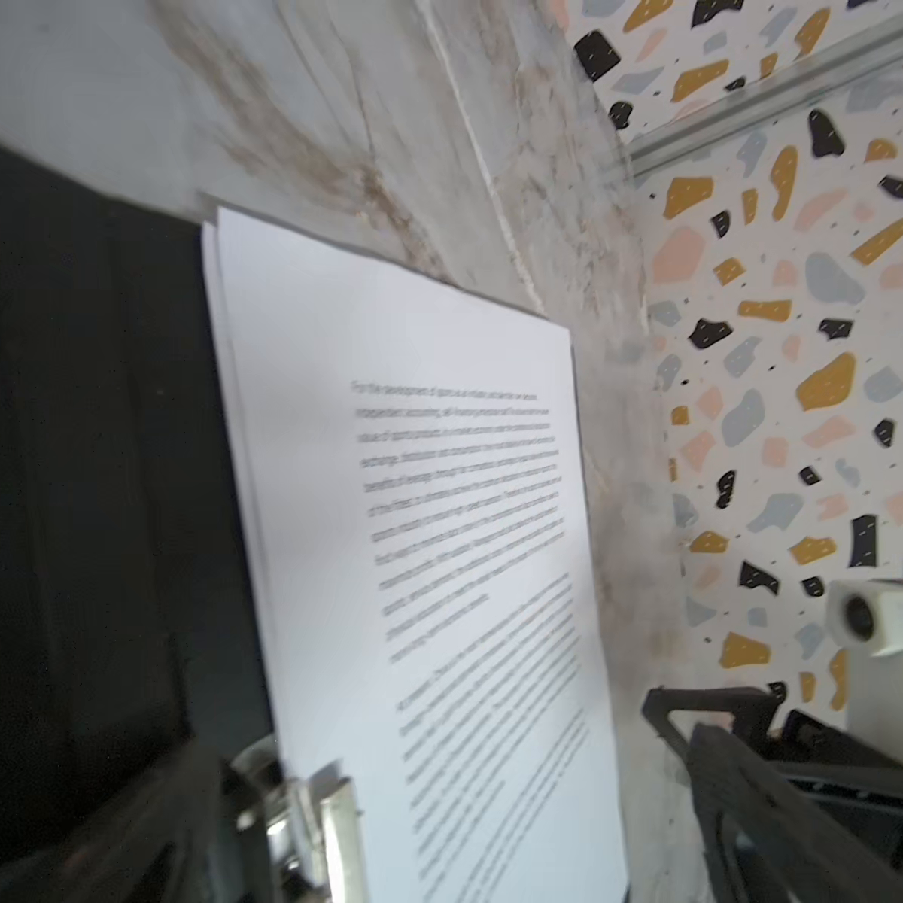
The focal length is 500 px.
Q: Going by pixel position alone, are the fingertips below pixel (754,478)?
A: Yes.
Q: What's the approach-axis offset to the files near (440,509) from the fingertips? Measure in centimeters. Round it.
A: Looks like 9cm.
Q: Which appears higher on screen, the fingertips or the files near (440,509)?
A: The files near (440,509) is higher in the photo.
